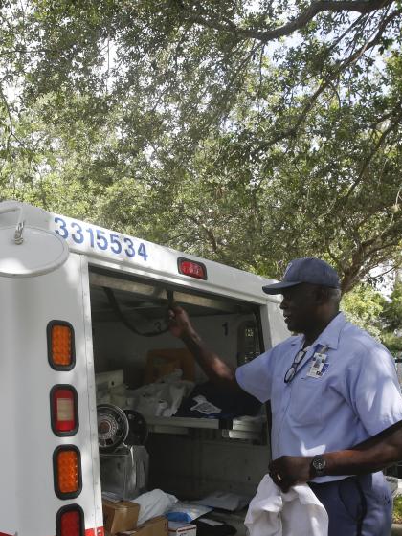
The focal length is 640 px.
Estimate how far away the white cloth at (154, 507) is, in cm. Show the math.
Edge pixels: (137, 517), (178, 500)
Physical size ≈ 22.3 cm
Size in the image = √((178 − 137)² + (517 − 500)²) = 44 px
Distance = focal length × physical size / size in the image = 640 × 22.3 / 44 = 324.4 cm
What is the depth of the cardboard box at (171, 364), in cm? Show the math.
Edge pixels: (145, 365), (195, 364)
Physical size ≈ 34.9 cm
Size in the image = √((195 − 145)² + (365 − 364)²) = 50 px
Distance = focal length × physical size / size in the image = 640 × 34.9 / 50 = 446.7 cm
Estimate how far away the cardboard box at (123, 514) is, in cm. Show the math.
Edge pixels: (102, 509), (139, 509)
Physical size ≈ 16.2 cm
Size in the image = 139 − 102 = 37 px
Distance = focal length × physical size / size in the image = 640 × 16.2 / 37 = 280.2 cm
